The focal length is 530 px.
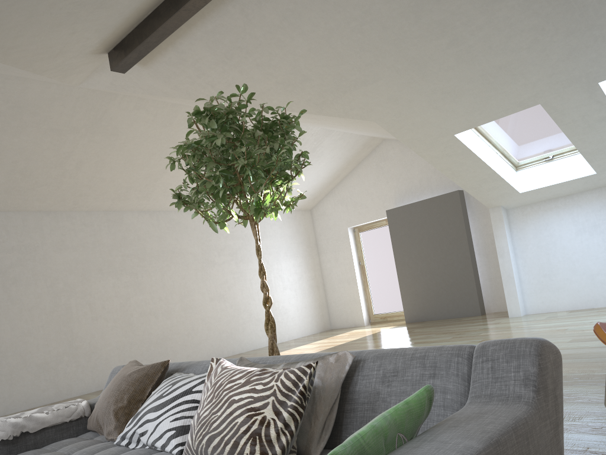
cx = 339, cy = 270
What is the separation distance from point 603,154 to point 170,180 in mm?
6320

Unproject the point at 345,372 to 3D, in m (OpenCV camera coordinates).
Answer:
(0.02, 0.34, 1.74)

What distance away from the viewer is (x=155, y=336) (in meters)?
8.77

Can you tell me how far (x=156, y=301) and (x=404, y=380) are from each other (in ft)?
26.1

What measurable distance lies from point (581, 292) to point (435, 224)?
2.92m

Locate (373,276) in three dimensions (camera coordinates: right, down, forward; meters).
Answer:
(0.73, 0.13, 11.33)

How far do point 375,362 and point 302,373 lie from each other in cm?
28

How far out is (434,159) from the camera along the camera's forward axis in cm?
690

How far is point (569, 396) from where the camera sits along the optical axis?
329 cm

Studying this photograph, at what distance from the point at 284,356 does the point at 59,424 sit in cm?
136

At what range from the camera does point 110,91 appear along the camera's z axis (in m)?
6.15

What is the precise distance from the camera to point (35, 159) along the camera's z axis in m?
6.73

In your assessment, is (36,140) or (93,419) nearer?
(93,419)

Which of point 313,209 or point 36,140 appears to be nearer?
point 36,140

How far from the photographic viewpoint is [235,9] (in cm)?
471

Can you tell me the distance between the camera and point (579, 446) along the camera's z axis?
2.44 meters

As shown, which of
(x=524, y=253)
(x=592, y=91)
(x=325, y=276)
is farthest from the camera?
(x=325, y=276)

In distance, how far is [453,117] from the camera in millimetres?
6007

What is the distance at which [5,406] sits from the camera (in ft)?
23.1

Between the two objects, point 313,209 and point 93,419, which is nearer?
point 93,419

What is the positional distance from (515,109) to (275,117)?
3.89m

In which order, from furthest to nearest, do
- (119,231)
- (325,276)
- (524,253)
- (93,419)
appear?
(325,276), (119,231), (524,253), (93,419)

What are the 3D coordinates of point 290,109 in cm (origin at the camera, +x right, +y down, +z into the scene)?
(-56, -188, 610)
